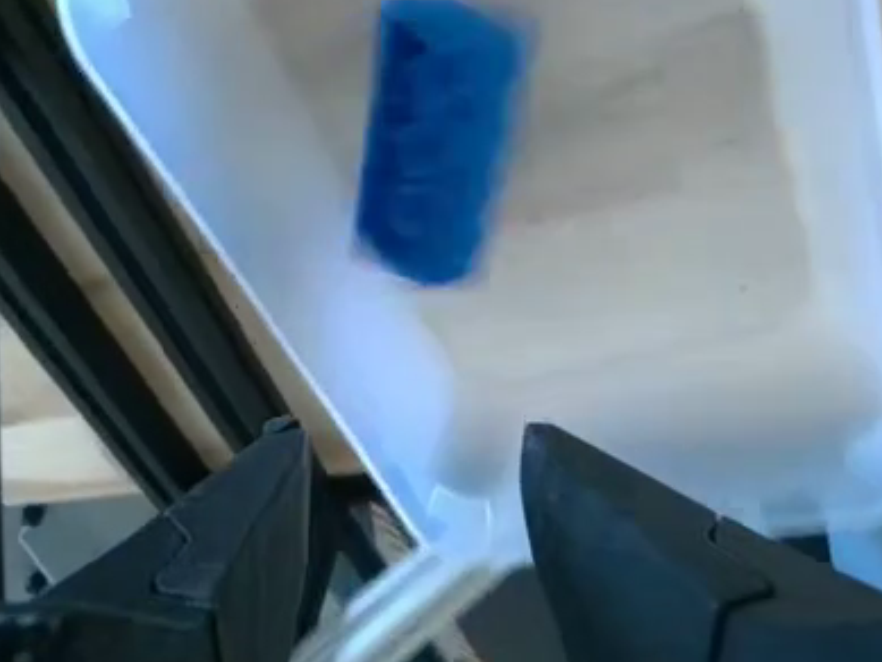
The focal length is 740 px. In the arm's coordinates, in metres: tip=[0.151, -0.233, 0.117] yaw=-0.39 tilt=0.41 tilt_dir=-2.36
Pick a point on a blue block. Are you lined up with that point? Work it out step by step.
Blue block: at (434, 137)
Going straight down, the gripper lands at: (457, 139)
Gap right in the image ≈ -0.006 m
Gap up in the image ≈ 0.001 m
Image right, in the arm's axes = (cos(yaw), sin(yaw)) = (cos(-0.39), sin(-0.39)) = (0.925, -0.380)
Image up, in the arm's axes = (-sin(yaw), cos(yaw)) = (0.380, 0.925)
Move = gap right * image right + gap up * image up = -0.006 * (0.925, -0.380) + 0.001 * (0.380, 0.925) = (-0.005, 0.003) m
New position = tip + move = (0.151, -0.233) + (-0.005, 0.003) = (0.146, -0.230) m
Length of the move = sqrt((-0.005)^2 + 0.003^2) = 0.006 m
Lined up (within 0.02 m)? 0.006 < 0.02, so yes
